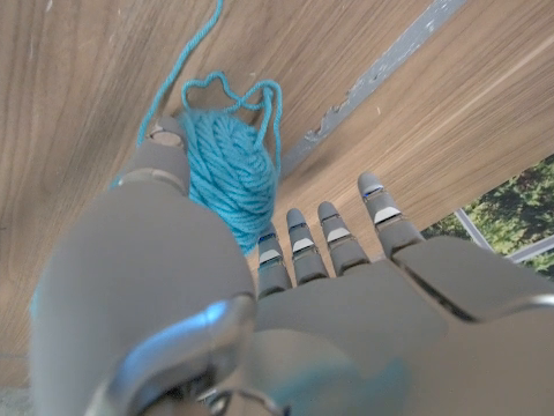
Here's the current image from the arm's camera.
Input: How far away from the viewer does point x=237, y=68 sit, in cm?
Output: about 18.5cm
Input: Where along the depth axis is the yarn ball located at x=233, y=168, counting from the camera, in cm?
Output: about 14.0cm
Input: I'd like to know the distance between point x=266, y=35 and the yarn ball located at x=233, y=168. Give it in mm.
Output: about 94mm
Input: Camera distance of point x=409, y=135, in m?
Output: about 0.262m
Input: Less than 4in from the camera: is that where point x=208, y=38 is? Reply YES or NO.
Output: NO
